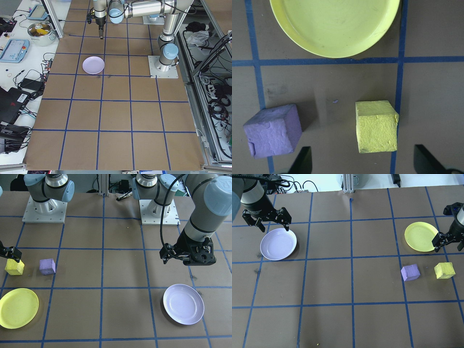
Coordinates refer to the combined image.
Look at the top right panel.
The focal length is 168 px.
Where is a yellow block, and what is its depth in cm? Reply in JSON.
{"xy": [377, 126], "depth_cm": 24.2}
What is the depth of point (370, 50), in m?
0.274
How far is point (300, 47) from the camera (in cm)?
26.8
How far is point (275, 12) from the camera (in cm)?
23.6
